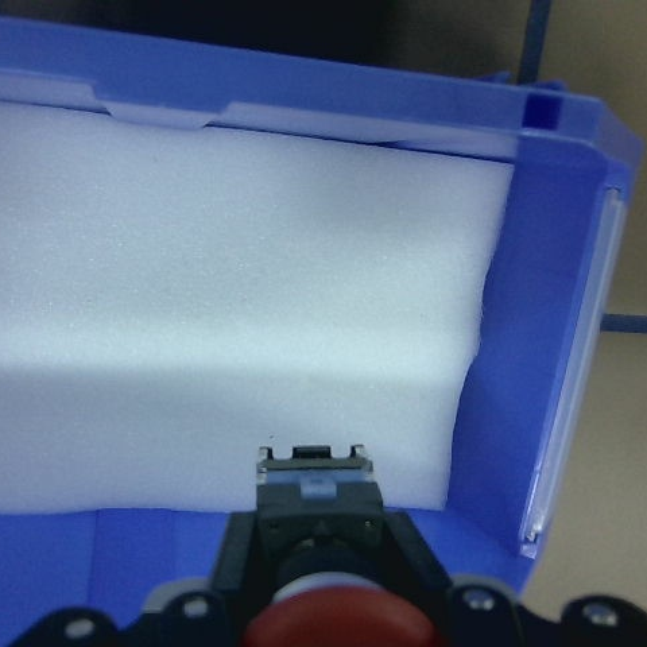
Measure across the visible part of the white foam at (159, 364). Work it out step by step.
Actual size: about 16.6 cm
Opposite edges: (144, 504), (186, 131)
Apparent size = sqrt((186 - 144)^2 + (504 - 131)^2) = 375 px
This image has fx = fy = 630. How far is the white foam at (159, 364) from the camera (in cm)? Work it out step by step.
Depth = focal length * actual size / apparent size = 630 * 16.6 / 375 = 27.9 cm
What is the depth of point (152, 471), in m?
0.286
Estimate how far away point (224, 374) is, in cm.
28.0
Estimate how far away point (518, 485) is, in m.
0.282
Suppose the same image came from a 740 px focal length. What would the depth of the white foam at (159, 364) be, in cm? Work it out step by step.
Depth = focal length * actual size / apparent size = 740 * 16.6 / 375 = 32.8 cm
